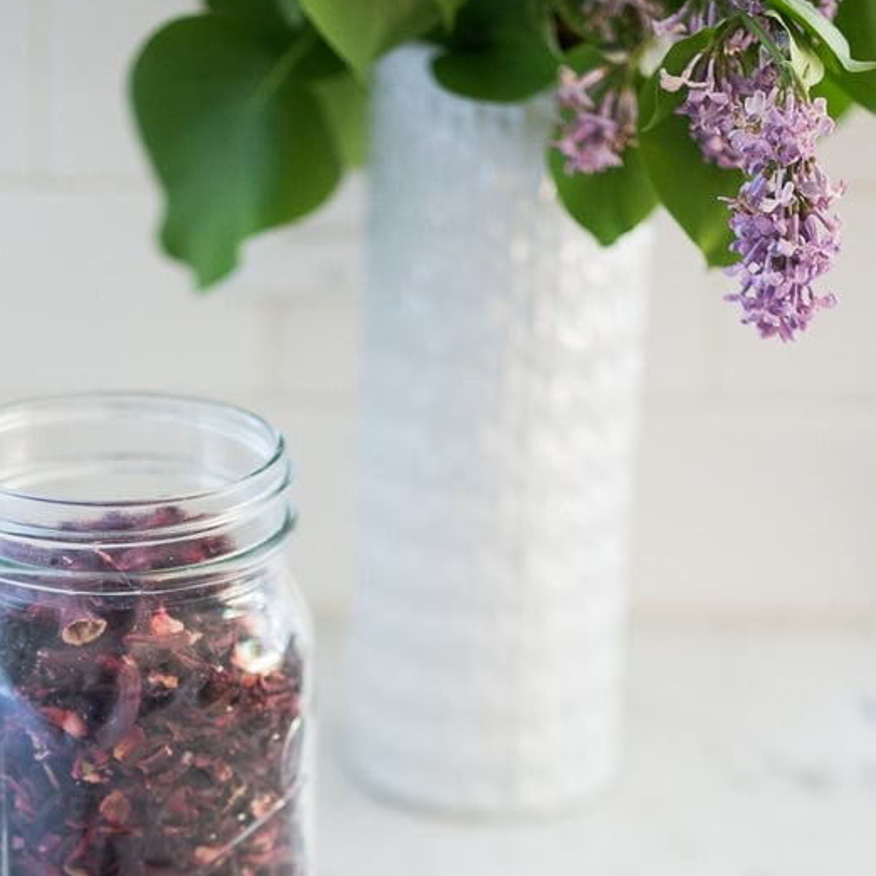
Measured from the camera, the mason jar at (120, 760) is 32 in away.
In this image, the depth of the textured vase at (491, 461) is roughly 38 in.
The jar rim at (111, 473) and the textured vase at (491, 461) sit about 4 in from each other.
